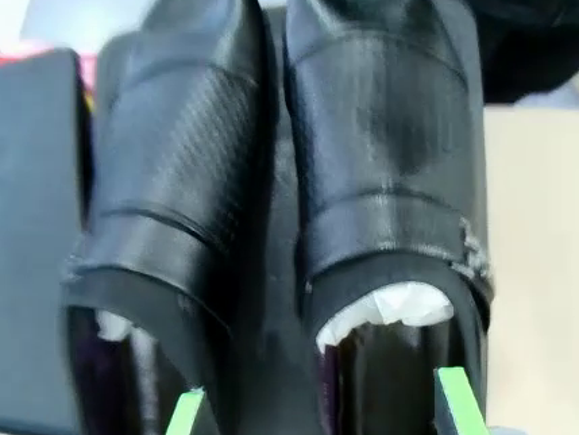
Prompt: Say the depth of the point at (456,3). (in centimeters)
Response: about 23.1 cm

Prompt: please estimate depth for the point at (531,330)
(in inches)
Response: about 12.1 in

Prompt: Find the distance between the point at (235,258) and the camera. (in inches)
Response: about 8.2 in

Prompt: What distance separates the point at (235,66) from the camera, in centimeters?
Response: about 21.5 cm

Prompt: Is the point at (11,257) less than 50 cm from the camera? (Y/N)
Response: Y

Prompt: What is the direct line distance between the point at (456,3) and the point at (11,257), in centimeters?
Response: about 30.6 cm

